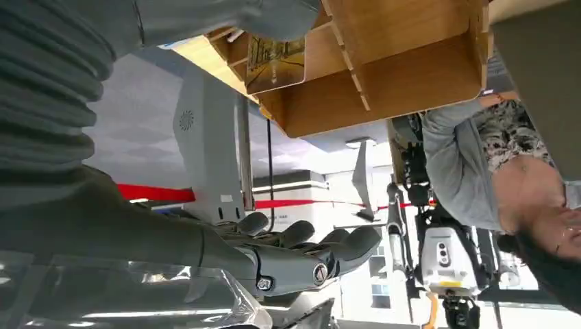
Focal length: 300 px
Query: Can you tell me whether the gold-printed card near (275, 63) or the box near (411, 75) is closer to the camera?
Result: The gold-printed card.
Query: How much distance lies between the gold-printed card near (275, 63) and the spot at pixel (415, 271), point to point? [cm]
Result: 194 cm.
Query: is the camera less than 710 cm away from the spot at pixel (560, 312)
Result: Yes.
Query: Depth to the spot at pixel (401, 96), please. [cm]
Result: 28 cm.
